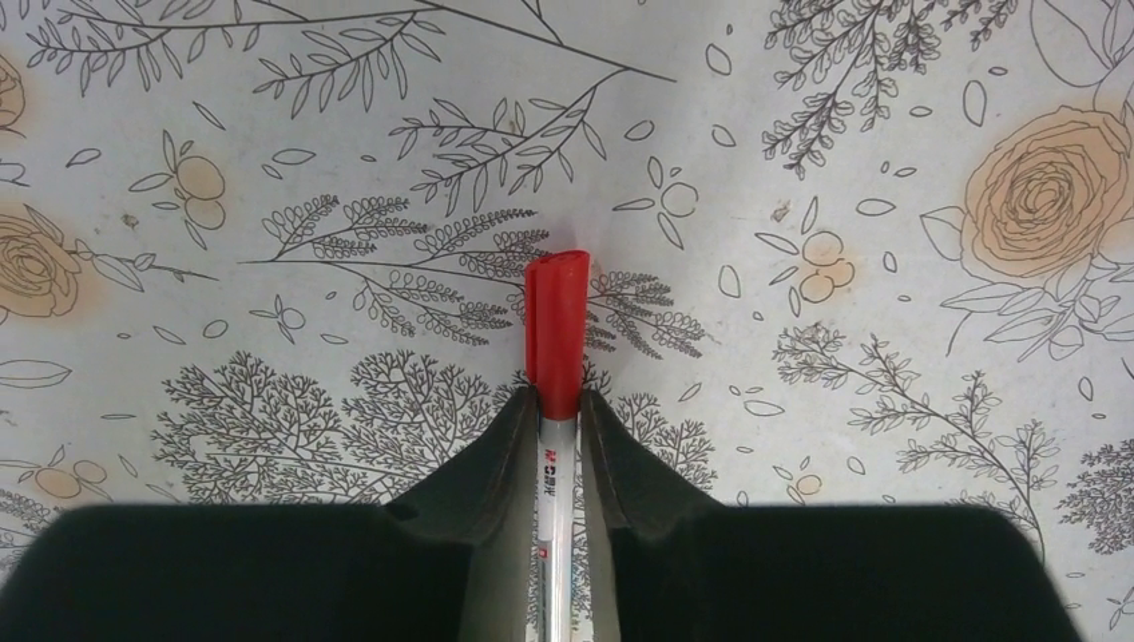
Find the true width of the red cap located at x=556, y=273. I need it in centimeters. Leave out the unit.
1.4

Give the depth of the red cap located at x=556, y=273 relative to the camera. I need it in centimeters. Leave out the unit.
12.8

